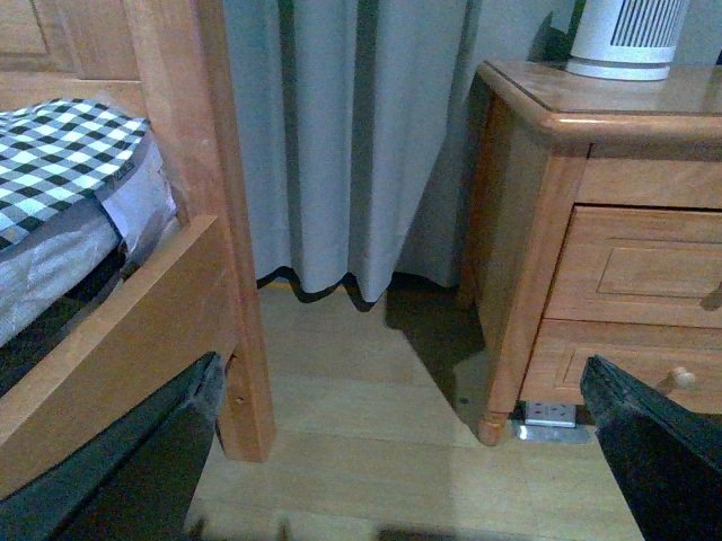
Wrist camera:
Q: How much further from the camera does the point at (x=621, y=38) appear to be than the point at (x=220, y=225) (inches)?
A: 5.2 in
Q: please estimate depth for the power strip at pixel (x=552, y=416)
I need it in inches.
A: 27.9 in
Q: Depth of the point at (x=619, y=185) from the viewer (inches)?
A: 17.2 in
Q: Give me the depth of the point at (x=625, y=83). I need it in inches.
A: 21.4 in
Q: What's the camera depth reading for the point at (x=583, y=328) (inches)?
A: 21.1 in
Q: Distance of the point at (x=384, y=325) from the lens (inches)?
A: 36.2 in
Q: i need the depth for the point at (x=439, y=143)
I need it in inches.
A: 32.7 in
